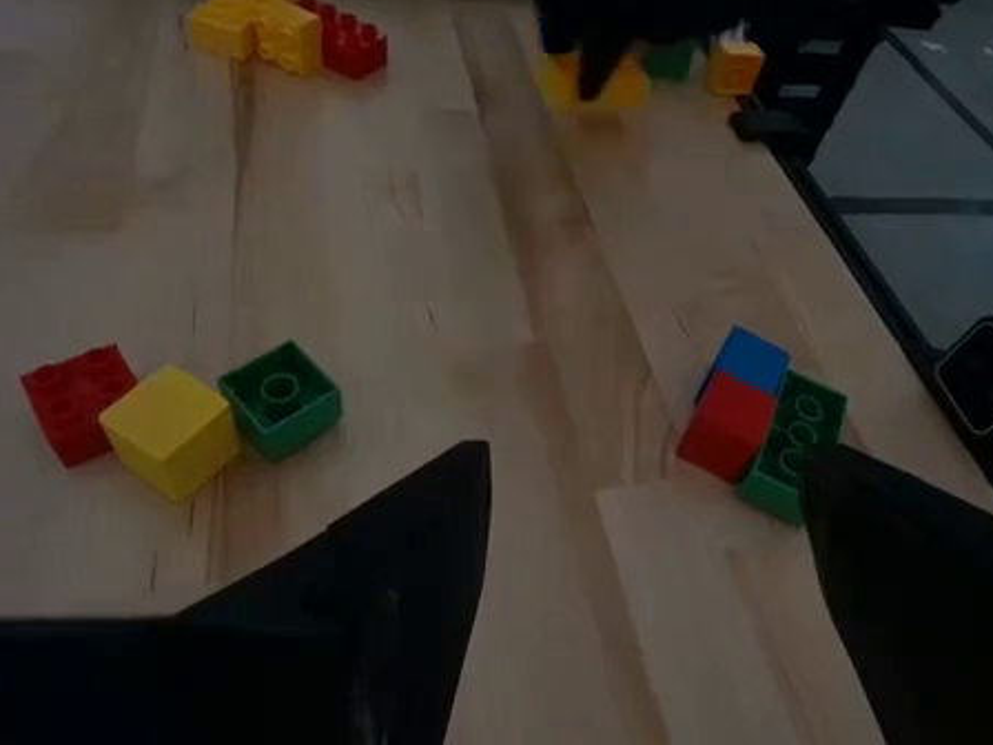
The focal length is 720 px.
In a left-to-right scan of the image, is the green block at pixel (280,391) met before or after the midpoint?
before

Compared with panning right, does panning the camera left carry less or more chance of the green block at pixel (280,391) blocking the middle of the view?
more

